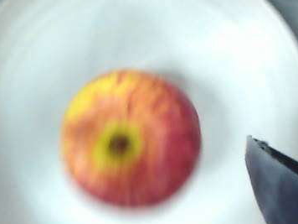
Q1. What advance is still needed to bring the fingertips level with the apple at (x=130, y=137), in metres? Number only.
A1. 0.029

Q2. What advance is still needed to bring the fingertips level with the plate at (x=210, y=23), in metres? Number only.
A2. 0.105

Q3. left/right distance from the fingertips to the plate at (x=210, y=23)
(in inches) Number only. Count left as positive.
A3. -2.0

